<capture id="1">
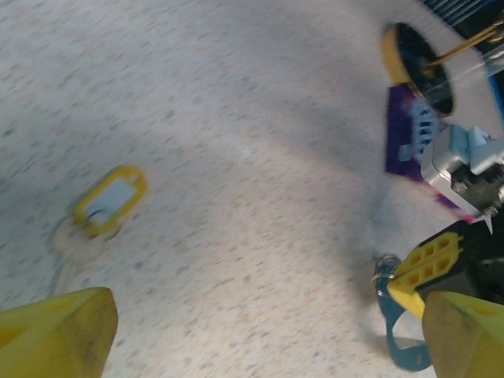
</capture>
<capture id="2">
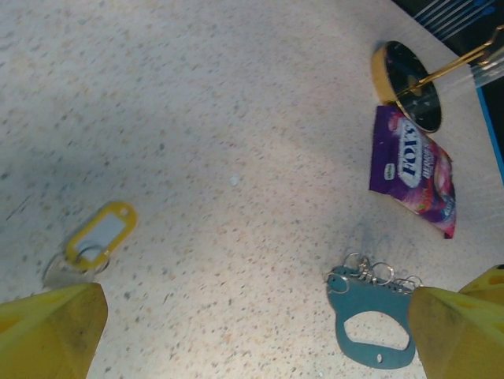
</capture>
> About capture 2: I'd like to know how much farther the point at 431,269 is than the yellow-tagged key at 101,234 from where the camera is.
0.198 m
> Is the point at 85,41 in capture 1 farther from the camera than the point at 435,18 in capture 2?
no
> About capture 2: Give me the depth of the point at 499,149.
0.698 m
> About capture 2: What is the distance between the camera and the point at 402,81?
0.443 m
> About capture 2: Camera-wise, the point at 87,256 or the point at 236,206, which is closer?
the point at 87,256
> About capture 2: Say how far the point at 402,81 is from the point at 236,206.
0.344 m
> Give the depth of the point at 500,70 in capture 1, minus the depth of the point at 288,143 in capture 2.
0.464 m
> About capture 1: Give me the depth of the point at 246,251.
0.242 m
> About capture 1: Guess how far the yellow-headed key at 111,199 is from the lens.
0.200 m
